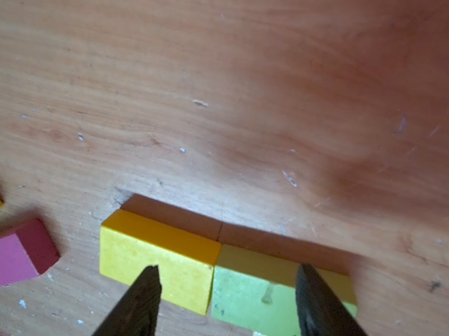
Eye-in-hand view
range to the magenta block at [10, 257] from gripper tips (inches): 5.8
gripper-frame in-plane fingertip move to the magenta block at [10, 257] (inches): left 5.3, then down 1.7
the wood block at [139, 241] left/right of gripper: left
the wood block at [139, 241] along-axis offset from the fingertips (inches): 1.0
